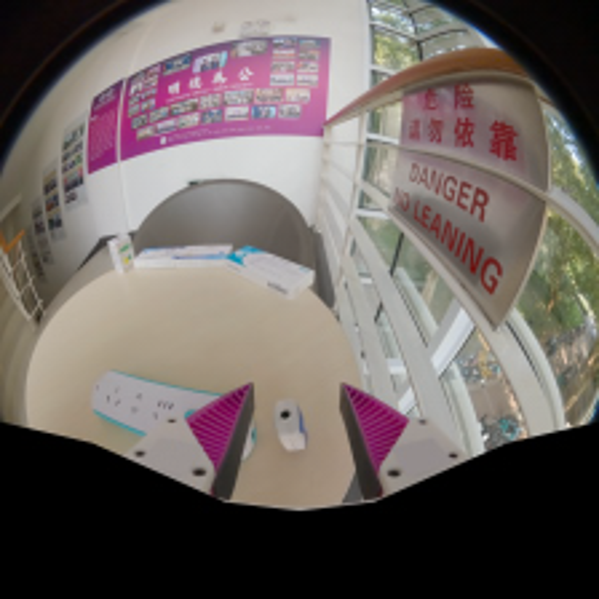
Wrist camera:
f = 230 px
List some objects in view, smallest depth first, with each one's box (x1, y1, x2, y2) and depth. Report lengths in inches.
1. white power strip: [91, 372, 219, 433], 6.7 in
2. white blue box: [225, 246, 316, 300], 14.8 in
3. white blue box: [134, 246, 233, 267], 16.9 in
4. gray chair: [134, 179, 316, 270], 39.3 in

